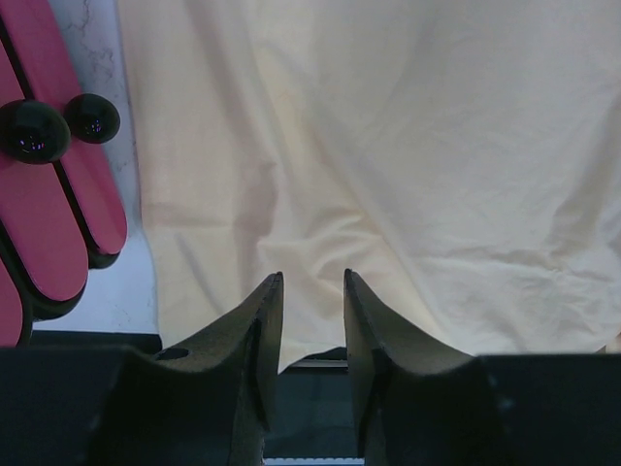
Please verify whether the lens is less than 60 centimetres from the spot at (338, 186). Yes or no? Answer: Yes
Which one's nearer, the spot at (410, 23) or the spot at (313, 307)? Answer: The spot at (410, 23)
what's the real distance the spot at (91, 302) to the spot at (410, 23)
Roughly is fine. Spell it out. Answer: Thirty-four centimetres
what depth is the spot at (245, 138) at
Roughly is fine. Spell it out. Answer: Twenty-eight centimetres
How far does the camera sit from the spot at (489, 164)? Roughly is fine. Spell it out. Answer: Thirty-one centimetres
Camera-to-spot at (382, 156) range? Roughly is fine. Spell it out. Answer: Thirty centimetres
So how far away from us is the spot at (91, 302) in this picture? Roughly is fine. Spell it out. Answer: Thirty-two centimetres
